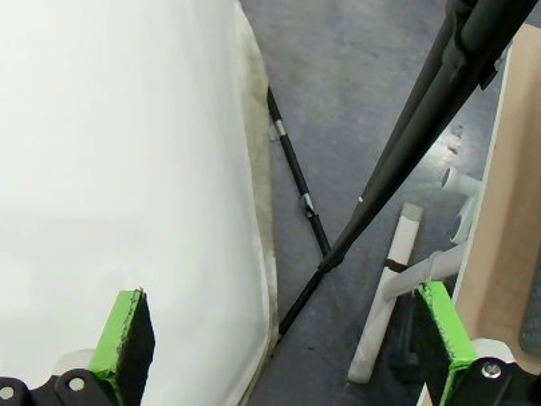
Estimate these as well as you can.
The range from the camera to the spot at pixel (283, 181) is 138.0 cm.
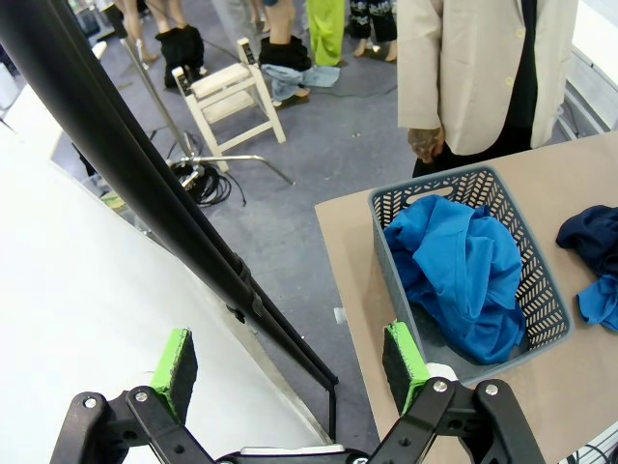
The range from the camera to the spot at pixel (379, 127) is 190.9 cm.
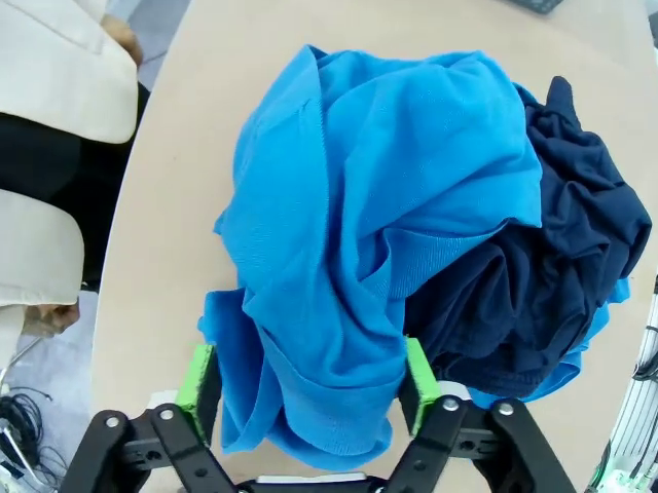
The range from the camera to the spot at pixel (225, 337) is 19.1 cm.
